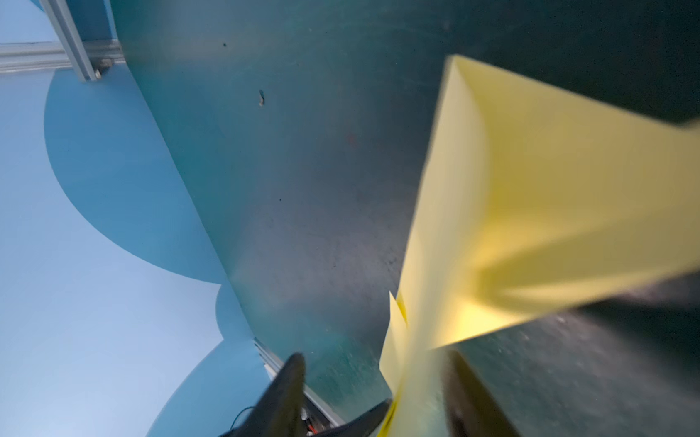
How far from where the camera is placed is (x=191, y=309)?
701 millimetres

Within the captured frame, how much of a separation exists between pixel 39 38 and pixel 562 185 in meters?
0.904

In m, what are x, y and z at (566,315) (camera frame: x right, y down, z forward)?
(0.068, 0.028, 0.084)

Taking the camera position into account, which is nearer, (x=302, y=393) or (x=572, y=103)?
(x=572, y=103)

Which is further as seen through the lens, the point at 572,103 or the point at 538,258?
the point at 538,258

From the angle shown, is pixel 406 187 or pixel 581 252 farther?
pixel 406 187

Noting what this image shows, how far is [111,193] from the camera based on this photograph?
63.7cm

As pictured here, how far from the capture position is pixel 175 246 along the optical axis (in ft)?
2.263

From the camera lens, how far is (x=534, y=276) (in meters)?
0.086

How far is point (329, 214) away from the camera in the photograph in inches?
7.00

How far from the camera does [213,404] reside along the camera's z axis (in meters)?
0.717

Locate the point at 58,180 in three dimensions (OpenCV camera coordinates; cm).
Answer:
(-59.3, -7.4, 60.2)

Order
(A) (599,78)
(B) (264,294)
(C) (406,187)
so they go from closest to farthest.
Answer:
(A) (599,78), (C) (406,187), (B) (264,294)

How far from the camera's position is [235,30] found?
0.602ft

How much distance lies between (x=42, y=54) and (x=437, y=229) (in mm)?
872

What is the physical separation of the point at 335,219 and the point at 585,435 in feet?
0.462

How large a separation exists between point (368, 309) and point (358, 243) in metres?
0.049

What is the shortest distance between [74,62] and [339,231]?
2.458ft

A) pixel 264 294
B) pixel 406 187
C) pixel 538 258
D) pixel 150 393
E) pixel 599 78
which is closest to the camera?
pixel 599 78

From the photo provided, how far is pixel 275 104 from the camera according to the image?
17.9 centimetres

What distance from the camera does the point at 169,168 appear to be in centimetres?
68.6

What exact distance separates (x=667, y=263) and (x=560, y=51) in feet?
0.172

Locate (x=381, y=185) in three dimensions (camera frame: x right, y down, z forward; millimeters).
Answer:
(15, -15, 130)
